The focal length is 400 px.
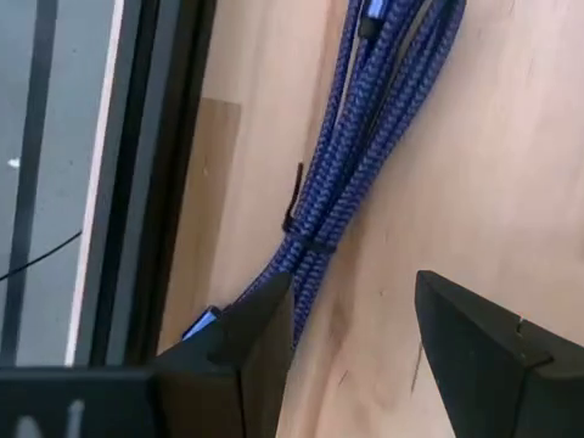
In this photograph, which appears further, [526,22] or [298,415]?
[298,415]

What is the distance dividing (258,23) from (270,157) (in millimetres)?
43

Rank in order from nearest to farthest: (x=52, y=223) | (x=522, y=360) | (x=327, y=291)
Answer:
(x=522, y=360) → (x=327, y=291) → (x=52, y=223)

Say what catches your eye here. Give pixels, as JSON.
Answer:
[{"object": "blue braided cable", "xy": [337, 183]}]

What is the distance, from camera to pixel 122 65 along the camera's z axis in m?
0.120

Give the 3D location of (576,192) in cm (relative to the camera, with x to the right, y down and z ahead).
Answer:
(7.9, -0.7, 10.3)

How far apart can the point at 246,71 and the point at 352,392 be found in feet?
0.361

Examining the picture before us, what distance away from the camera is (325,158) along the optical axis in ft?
0.377

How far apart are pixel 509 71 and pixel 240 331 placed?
0.327 ft

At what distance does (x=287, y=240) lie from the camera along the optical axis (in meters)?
0.122

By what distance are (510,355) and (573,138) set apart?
0.074m

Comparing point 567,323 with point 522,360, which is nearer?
point 522,360

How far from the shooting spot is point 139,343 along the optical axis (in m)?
0.139

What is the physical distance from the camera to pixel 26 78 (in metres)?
1.195

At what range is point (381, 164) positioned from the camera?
11.4 cm

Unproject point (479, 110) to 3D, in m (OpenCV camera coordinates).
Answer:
(0.054, -0.031, 0.109)

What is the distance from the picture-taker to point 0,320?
1312mm

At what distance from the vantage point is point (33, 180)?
121.7cm
